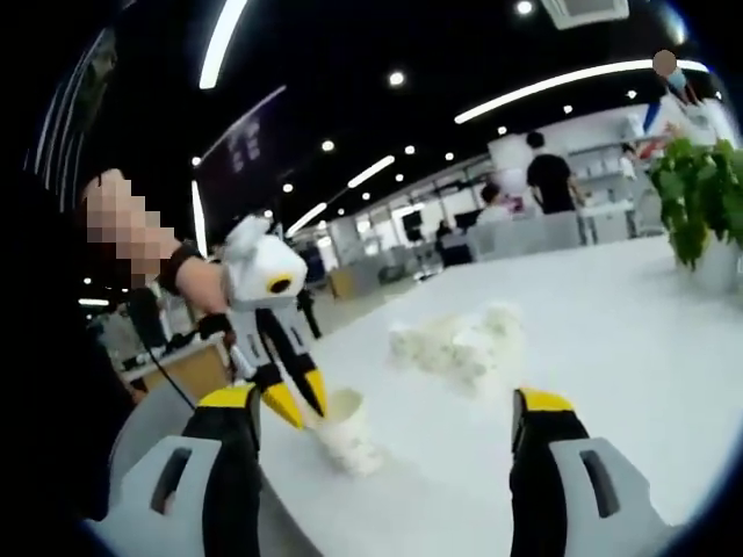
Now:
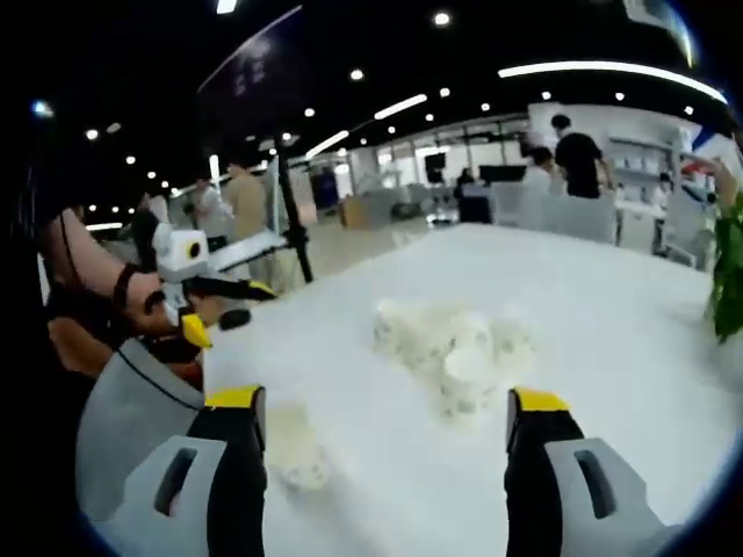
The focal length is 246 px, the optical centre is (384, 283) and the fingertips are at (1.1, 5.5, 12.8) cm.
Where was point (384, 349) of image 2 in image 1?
[403, 360]
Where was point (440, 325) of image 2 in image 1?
[444, 326]
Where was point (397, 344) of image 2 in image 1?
[412, 352]
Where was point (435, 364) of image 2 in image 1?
[447, 360]
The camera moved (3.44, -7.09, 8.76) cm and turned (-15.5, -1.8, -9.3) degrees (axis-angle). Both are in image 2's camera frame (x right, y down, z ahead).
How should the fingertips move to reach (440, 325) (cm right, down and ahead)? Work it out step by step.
Match in image 1: (444, 326)
Lens distortion: small
Without the rotation = (444, 326) rotated by (15.5, 1.8, 9.3) degrees = (449, 269)
Disparity in y = 269 - 325 = -56 px
Pixels from centre = 269 - 283 = -14 px
Depth = (focal length · move down - pixels from centre · move ahead) / disparity = (246 · (-7.09) - (-14) · 8.76) / (-56) = (-1744.14 - (-122.64)) / (-56) = -1621.5 / (-56) = 29.0 cm
Right of the camera ≈ 6.8 cm
Down from the camera ≈ 5.1 cm
From the fingertips = (right, down, depth) - fingertips = (6.8, 5.1, 29.0) - (1.1, 5.5, 12.8) = (5.7, -0.4, 16.2) cm
Is that point where the fingertips would close? no
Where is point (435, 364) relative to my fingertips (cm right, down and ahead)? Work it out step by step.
Match in image 1: (447, 360)
Lens distortion: small
Without the rotation = (447, 360) rotated by (15.5, 1.8, 9.3) degrees = (444, 301)
Disparity in y = 301 - 364 = -63 px
Pixels from centre = 301 - 283 = 18 px
Depth = (focal length · move down - pixels from centre · move ahead) / disparity = (246 · (-7.09) - 18 · 8.76) / (-63) = (-1744.14 - 157.68) / (-63) = -1901.82 / (-63) = 30.2 cm
Right of the camera ≈ 6.7 cm
Down from the camera ≈ 10.6 cm
From the fingertips = (right, down, depth) - fingertips = (6.7, 10.6, 30.2) - (1.1, 5.5, 12.8) = (5.6, 5.1, 17.4) cm
Is that point where the fingertips would close? no
